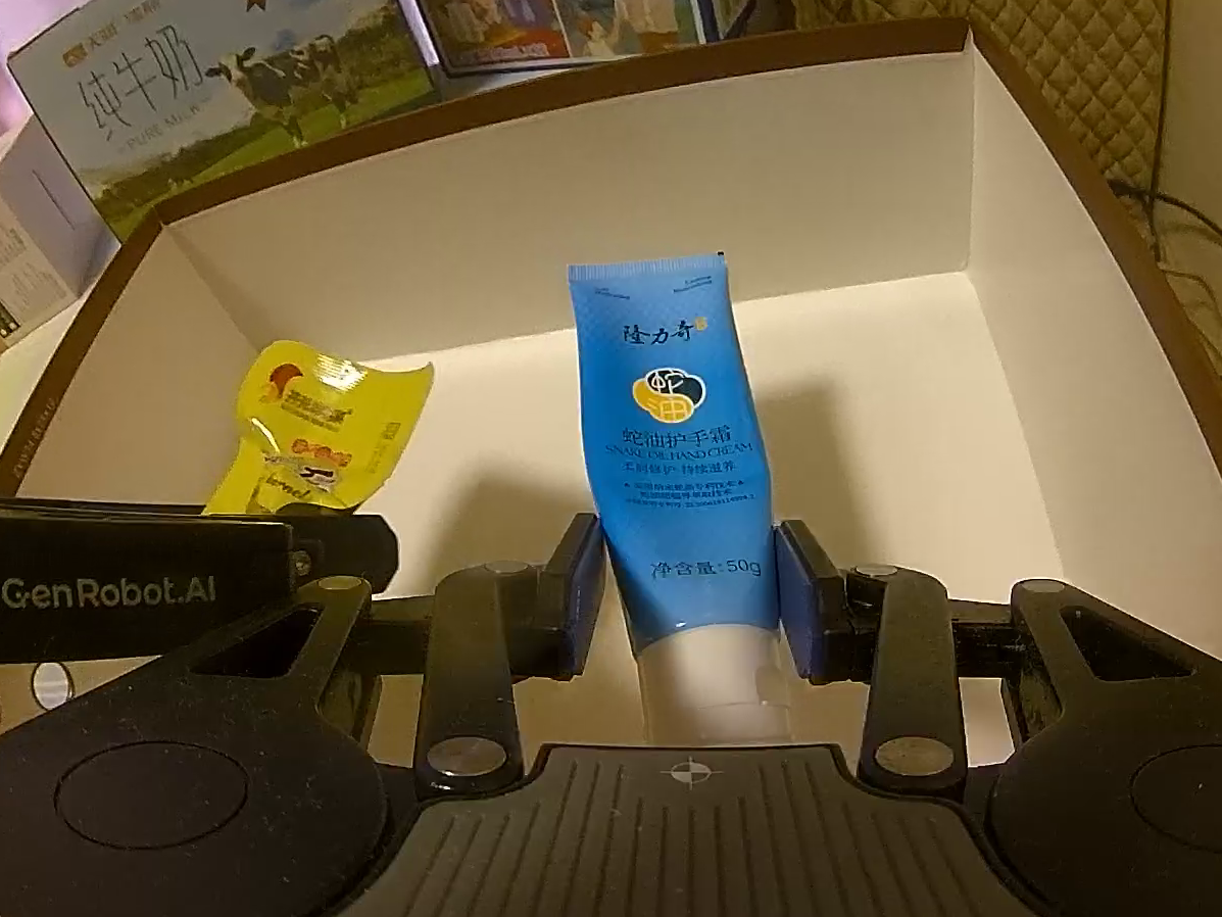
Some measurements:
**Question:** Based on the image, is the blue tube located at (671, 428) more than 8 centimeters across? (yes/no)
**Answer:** No.

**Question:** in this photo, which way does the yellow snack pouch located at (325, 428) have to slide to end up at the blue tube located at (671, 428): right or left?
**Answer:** Right.

